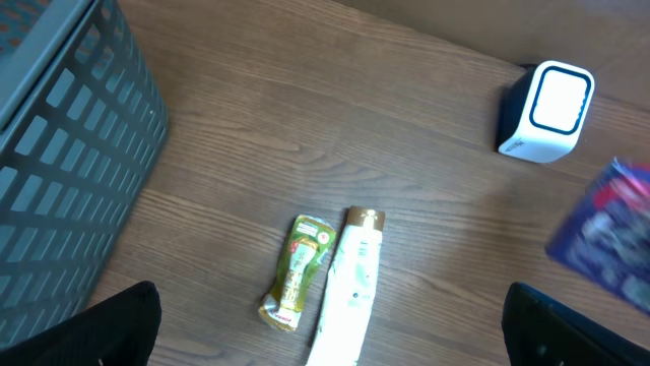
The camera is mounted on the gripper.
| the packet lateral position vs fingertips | 27.1 centimeters right. |
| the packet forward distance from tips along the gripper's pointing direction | 18.9 centimeters. |
